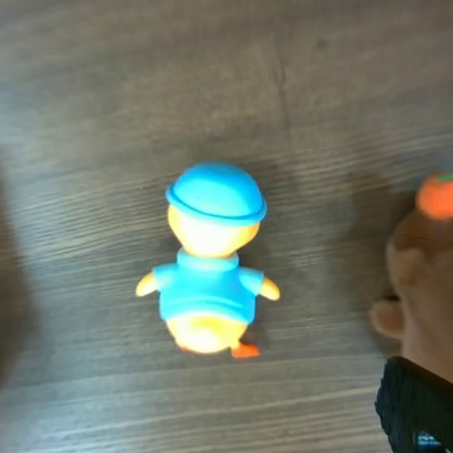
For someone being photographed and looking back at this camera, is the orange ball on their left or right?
left

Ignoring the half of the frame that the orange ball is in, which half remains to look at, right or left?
left

